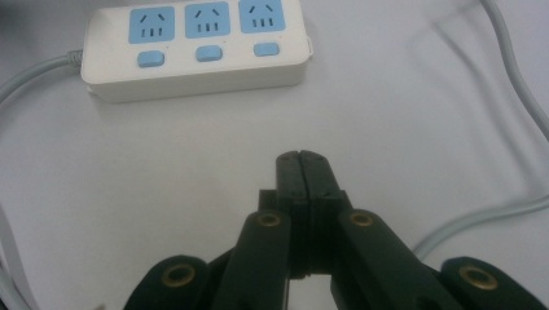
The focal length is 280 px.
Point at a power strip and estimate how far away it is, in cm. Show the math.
Position in the image: (189, 48)
Edge pixels: (83, 57), (307, 38)
Apparent span = sqrt((307 - 83)^2 + (57 - 38)^2) = 225 px
True span ≈ 16.5 cm
Distance = focal length * true span / apparent span = 280 * 16.5 / 225 = 20.5 cm
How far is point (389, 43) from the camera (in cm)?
24.8
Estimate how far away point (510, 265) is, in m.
0.189
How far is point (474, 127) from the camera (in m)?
0.222
